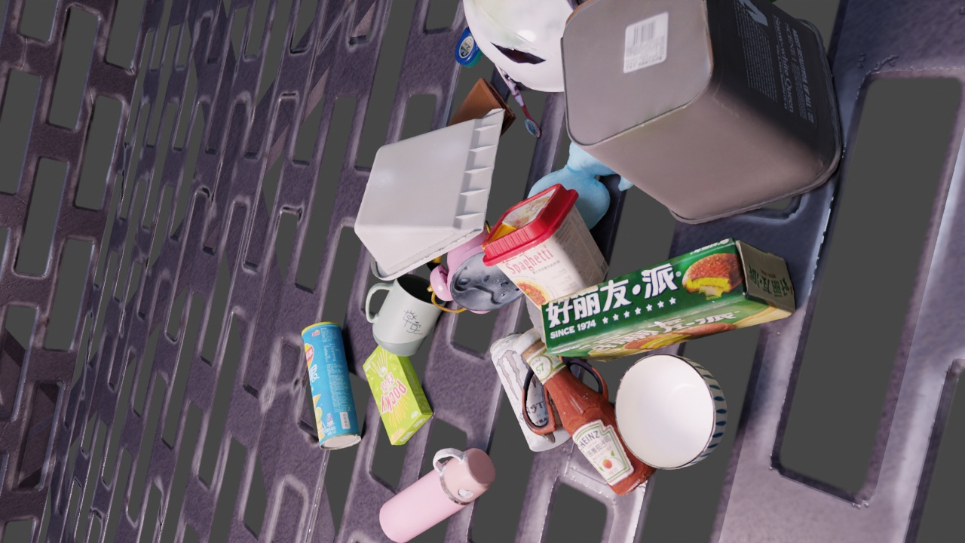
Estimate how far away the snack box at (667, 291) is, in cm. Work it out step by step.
Endpoints: (542, 331), (787, 270)
Real size ≈ 26.7 cm
Apparent size = √((787 − 542)² + (331 − 270)²) = 252 px
Focal length ≈ 690 px
Depth = focal length × real size / apparent size = 690 × 26.7 / 252 = 73.1 cm
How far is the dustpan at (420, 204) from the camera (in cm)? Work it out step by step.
Endpoints: (503, 111), (379, 276)
Real size ≈ 30.5 cm
Apparent size = √((503 − 379)² + (276 − 111)²) = 206 px
Depth = focal length × real size / apparent size = 690 × 30.5 / 206 = 102.2 cm
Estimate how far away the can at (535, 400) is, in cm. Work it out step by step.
Endpoints: (499, 339), (552, 449)
Real size ≈ 15.6 cm
Apparent size = √((552 − 499)² + (449 − 339)²) = 122 px
Depth = focal length × real size / apparent size = 690 × 15.6 / 122 = 88.2 cm
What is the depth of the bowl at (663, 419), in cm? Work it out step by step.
Endpoints: (669, 354), (669, 470)
Real size ≈ 12.1 cm
Apparent size = 470 − 354 = 116 px
Depth = focal length × real size / apparent size = 690 × 12.1 / 116 = 72.0 cm
